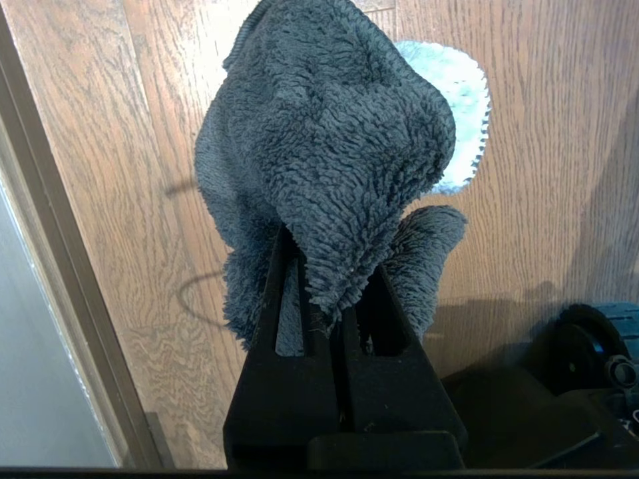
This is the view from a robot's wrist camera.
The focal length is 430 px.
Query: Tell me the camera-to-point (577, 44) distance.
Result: roughly 0.440 m
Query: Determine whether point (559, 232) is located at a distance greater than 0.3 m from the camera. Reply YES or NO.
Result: YES
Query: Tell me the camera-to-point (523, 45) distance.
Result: roughly 0.437 m
